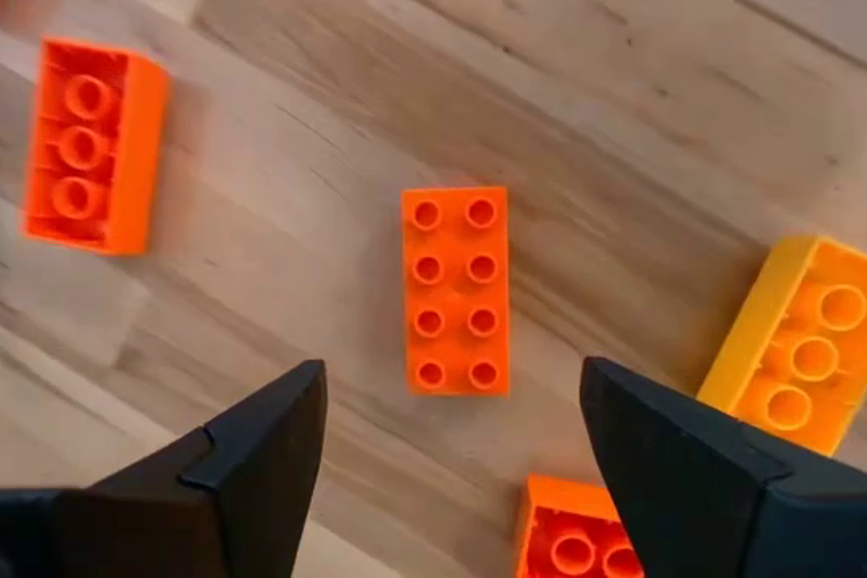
[request] If the yellow block located at (793, 347) and the red block located at (455, 289) were swept rightward together in the camera's view, which of the yellow block located at (793, 347) or the red block located at (455, 289) would be at the back, liable to be bumped from behind?
A: the red block
B: the yellow block
[reply] A
[request] Sweeping your gaze from the left side of the picture, which of the red block located at (455, 289) or the yellow block located at (793, 347) would you notice later?
A: the yellow block
B: the red block
[reply] A
